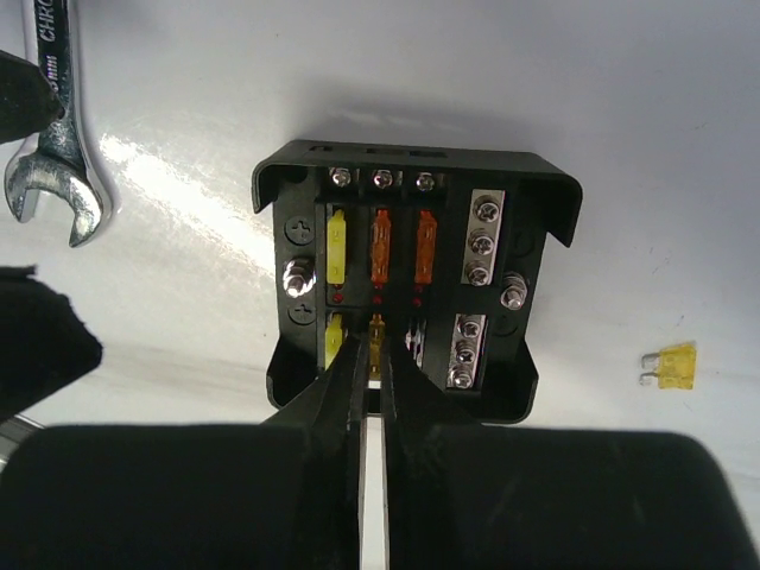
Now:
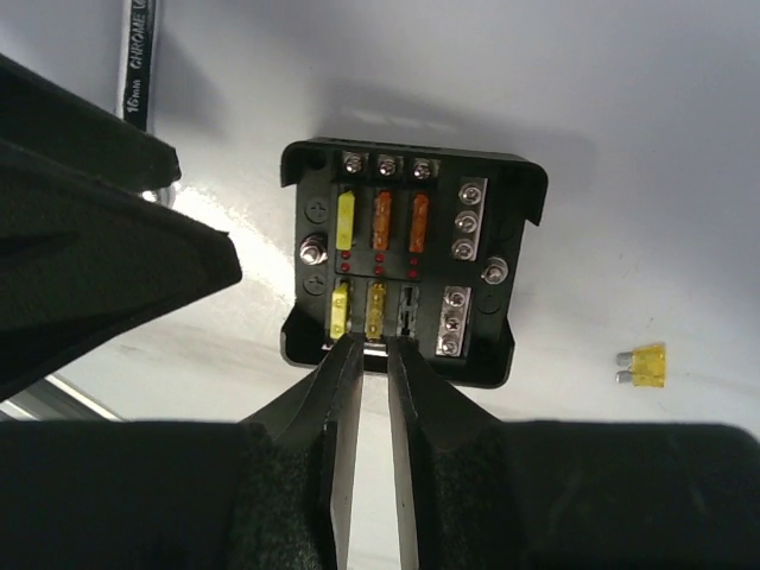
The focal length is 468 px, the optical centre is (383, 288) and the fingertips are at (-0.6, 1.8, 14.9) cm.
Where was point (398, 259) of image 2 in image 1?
[400, 287]
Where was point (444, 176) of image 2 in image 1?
[453, 190]
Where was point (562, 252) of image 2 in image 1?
[585, 255]
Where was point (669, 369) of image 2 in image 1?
[699, 369]
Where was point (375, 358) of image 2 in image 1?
[374, 392]
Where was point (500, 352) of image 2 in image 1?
[518, 377]
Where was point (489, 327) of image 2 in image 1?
[504, 349]
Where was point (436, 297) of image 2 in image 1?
[446, 326]
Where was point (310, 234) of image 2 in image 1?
[293, 258]
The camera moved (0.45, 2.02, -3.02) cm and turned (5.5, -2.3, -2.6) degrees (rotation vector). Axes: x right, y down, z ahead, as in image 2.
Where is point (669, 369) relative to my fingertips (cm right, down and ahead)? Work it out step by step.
Match in image 1: (699, 369)
Lens distortion: small
Without the rotation = (699, 369) rotated by (-5.5, 2.3, 2.6) degrees = (730, 435)
Parallax in y = 435 − 369 = 66 px
Pixels from centre = 435 − 288 = 147 px
Depth = (focal length × move down − pixels from centre × move ahead) ÷ parallax = (468 × 2.02 − 147 × (-3.02)) ÷ 66 = (945.36 − (-443.94)) ÷ 66 = 1389.3 ÷ 66 = 21.1 cm
Right of the camera ≈ 13.1 cm
Down from the camera ≈ 3.7 cm
Offset = (right, down, depth) − fingertips = (13.1, 3.7, 21.1) − (-0.6, 1.8, 14.9) = (13.7, 1.9, 6.2) cm
Between the fingers? no
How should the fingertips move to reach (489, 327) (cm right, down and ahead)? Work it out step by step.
Match in image 1: (504, 349)
Lens distortion: small
Without the rotation = (504, 349) rotated by (-5.5, 2.3, 2.6) degrees = (523, 402)
Parallax in y = 402 − 327 = 75 px
Pixels from centre = 402 − 288 = 114 px
Depth = (focal length × move down − pixels from centre × move ahead) ÷ parallax = (468 × 2.02 − 114 × (-3.02)) ÷ 75 = (945.36 − (-344.28)) ÷ 75 = 1289.64 ÷ 75 = 17.2 cm
Right of the camera = (x − centre x) × depth ÷ focal length = (489 − 383) × 17.2 ÷ 468 = 3.9 cm
Down from the camera = (y − centre y) × depth ÷ focal length = (327 − 288) × 17.2 ÷ 468 = 1.4 cm
Offset = (right, down, depth) − fingertips = (3.9, 1.4, 17.2) − (-0.6, 1.8, 14.9) = (4.5, -0.4, 2.3) cm
Between the fingers? no
